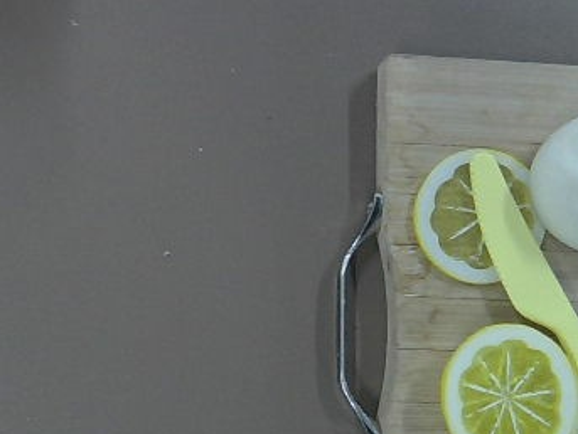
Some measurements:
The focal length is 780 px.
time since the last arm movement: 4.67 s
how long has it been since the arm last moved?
it's been 4.67 seconds since the arm last moved.
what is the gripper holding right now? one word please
nothing
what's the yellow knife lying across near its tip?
the tip end of the yellow knife is lying across a lemon slice.
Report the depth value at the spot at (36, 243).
0.331 meters
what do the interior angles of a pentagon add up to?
540 degrees
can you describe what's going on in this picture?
a wooden cutting board with a metal handle sits on the right side of a plain grey-brown surface. on it are two lemon slices, a pale yellow knife and a smooth, rounded white object that's partly cut off by the edge. the left side of the surface is empty apart from a few tiny specks.
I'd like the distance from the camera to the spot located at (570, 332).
0.335 meters
